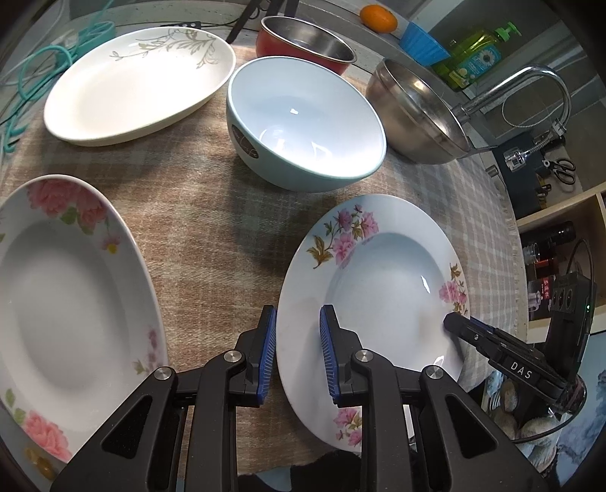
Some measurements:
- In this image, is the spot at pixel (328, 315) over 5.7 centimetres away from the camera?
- yes
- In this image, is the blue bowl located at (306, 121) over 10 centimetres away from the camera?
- yes
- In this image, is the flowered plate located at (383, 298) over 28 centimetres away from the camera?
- no
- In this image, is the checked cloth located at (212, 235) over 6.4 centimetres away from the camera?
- yes
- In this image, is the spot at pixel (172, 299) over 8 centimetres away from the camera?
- yes
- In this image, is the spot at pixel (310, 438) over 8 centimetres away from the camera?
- yes
